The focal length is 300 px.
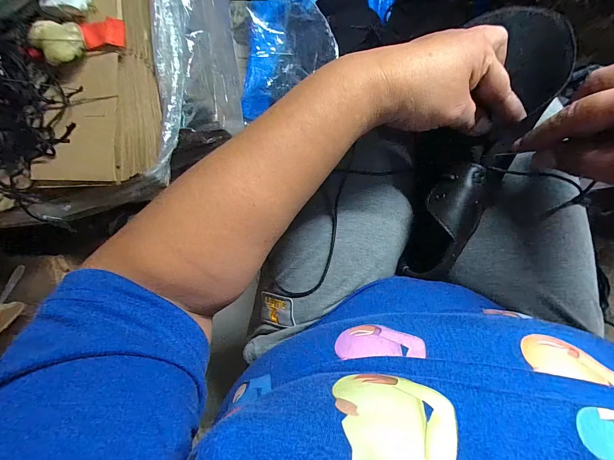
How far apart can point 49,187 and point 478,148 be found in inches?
15.91

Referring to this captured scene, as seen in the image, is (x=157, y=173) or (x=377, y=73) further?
(x=157, y=173)

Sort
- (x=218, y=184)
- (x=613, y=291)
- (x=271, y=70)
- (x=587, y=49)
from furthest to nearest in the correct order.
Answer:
(x=613, y=291), (x=587, y=49), (x=271, y=70), (x=218, y=184)

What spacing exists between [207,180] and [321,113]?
77mm

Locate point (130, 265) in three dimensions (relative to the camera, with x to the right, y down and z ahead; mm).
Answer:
(-96, 19, 161)

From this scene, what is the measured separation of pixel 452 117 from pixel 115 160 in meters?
0.294

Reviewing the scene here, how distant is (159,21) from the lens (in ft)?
1.000

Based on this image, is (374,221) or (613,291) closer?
(374,221)

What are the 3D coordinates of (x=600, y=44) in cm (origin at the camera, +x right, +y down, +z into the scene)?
(38.9, -24.6, 39.5)

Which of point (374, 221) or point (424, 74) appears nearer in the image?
point (424, 74)

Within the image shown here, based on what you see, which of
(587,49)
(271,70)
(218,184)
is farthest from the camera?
(587,49)

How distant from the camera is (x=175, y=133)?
31.2cm

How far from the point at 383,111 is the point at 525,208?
0.520ft

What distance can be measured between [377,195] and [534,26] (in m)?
0.181

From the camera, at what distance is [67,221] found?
31.9 centimetres

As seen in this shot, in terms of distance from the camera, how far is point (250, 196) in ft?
0.560

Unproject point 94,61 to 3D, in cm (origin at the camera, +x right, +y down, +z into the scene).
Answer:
(-19.5, -15.5, 27.3)

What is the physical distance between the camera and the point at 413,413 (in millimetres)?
122

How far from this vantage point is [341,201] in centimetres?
26.7

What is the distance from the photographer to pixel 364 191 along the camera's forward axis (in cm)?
27.1

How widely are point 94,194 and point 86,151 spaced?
0.046 meters

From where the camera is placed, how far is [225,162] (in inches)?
6.75

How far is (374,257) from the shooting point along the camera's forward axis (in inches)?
10.89
